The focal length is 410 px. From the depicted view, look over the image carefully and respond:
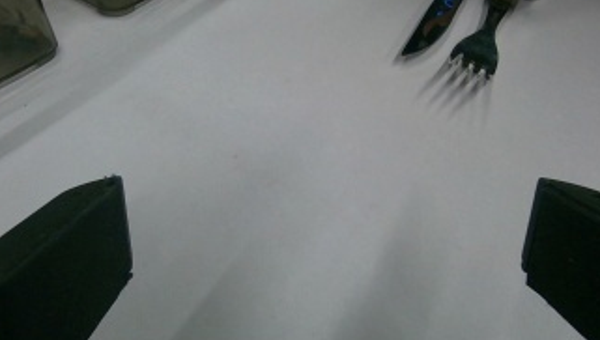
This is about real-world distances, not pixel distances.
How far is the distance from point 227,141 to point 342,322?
0.268 ft

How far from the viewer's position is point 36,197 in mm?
137

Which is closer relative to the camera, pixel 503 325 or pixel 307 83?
pixel 503 325

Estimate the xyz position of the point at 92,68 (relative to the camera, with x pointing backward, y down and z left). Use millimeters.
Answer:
(-177, -45, 93)

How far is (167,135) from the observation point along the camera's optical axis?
0.161 metres

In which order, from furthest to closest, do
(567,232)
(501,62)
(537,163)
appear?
1. (501,62)
2. (537,163)
3. (567,232)

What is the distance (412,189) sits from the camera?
0.162m

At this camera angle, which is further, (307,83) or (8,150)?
(307,83)

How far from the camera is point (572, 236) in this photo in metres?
0.076

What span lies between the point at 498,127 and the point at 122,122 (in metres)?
0.167

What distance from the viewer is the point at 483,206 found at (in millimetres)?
162

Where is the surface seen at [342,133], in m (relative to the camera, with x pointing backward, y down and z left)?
(-0.175, -0.016, -0.018)

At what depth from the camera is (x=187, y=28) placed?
0.665ft

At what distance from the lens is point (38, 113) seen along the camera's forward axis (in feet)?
0.520

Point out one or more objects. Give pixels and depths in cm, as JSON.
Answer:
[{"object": "fork", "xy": [479, 43], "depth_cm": 22.2}]

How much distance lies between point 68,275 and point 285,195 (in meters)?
0.093

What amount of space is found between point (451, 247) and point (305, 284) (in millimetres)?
56

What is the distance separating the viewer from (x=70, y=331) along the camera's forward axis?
66 mm
